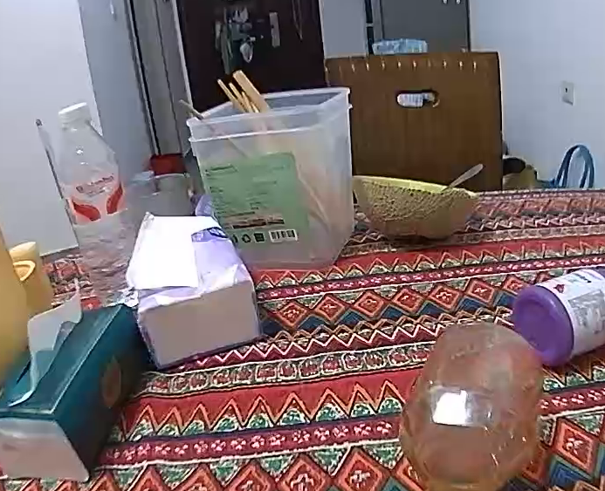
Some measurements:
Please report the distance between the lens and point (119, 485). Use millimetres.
329 millimetres.
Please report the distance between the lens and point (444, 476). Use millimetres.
261 millimetres.
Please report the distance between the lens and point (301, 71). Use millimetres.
4690 millimetres.
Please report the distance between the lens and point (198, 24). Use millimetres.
4483 millimetres.
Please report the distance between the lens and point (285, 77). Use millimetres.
4707 millimetres.
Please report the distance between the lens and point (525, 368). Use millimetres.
285 millimetres.
